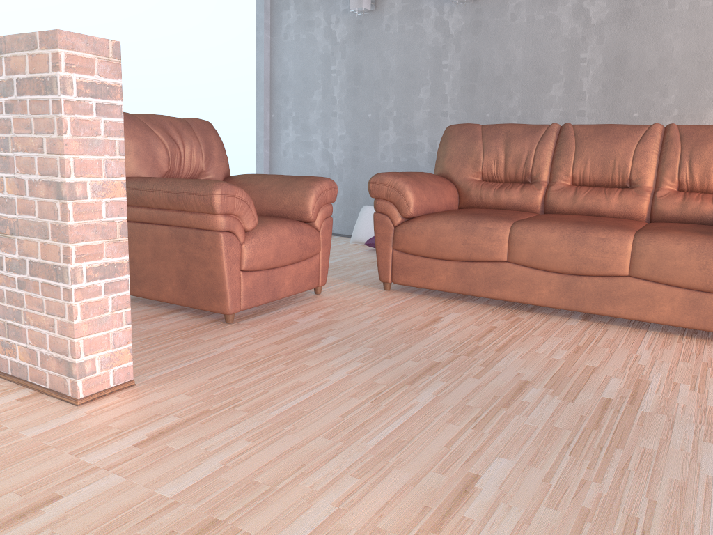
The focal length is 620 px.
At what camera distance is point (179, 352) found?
2319 millimetres

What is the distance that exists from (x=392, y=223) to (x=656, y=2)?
2445mm

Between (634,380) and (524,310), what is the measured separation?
966 millimetres

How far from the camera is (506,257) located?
306 centimetres

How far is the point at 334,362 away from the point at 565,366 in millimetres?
860

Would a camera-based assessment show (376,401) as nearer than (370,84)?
Yes

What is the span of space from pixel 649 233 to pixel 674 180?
2.21 ft

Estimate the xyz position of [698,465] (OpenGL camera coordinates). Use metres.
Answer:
(0.87, -0.51, -1.58)

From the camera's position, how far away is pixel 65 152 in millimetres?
1692

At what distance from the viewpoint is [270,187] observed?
3258 millimetres

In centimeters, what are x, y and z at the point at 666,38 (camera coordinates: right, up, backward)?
(205, 151, -408)

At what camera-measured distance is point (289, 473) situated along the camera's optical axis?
148 cm

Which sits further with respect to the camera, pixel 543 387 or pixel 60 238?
pixel 543 387

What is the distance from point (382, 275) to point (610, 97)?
2214 millimetres

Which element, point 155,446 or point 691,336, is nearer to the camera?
point 155,446

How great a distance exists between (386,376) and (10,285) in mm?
1243

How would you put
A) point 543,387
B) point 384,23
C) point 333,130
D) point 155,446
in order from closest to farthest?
point 155,446 < point 543,387 < point 384,23 < point 333,130

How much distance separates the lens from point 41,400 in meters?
1.85

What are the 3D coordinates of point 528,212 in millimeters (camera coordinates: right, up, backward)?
(994, 321, -3578)

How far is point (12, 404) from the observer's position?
1821 mm

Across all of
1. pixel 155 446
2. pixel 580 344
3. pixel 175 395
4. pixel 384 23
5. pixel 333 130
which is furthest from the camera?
pixel 333 130

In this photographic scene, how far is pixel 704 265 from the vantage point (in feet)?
8.52

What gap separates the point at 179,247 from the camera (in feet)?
8.86
